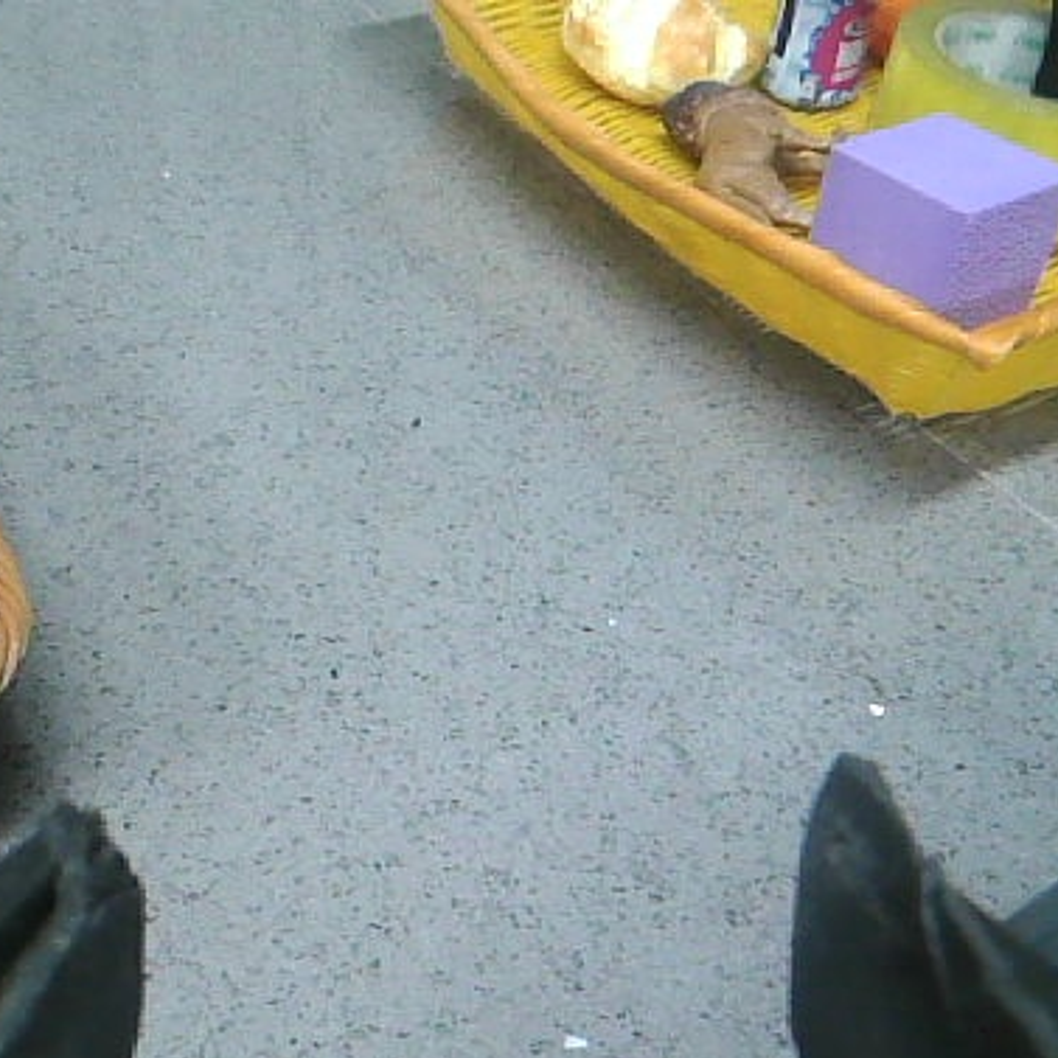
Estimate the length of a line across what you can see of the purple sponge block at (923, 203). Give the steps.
Physical size ≈ 8.0 cm
Edge pixels: (831, 161), (1045, 260)
Size in the image = √((1045 − 831)² + (260 − 161)²) = 236 px
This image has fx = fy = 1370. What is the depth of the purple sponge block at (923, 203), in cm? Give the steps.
Depth = focal length × physical size ÷ size in the image = 1370 × 8.0 ÷ 236 = 46.4 cm
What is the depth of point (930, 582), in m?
0.432
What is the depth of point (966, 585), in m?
0.432
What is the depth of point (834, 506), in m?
0.454
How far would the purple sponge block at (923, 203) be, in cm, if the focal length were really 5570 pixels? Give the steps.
Depth = focal length × physical size ÷ size in the image = 5570 × 8.0 ÷ 236 = 188.8 cm
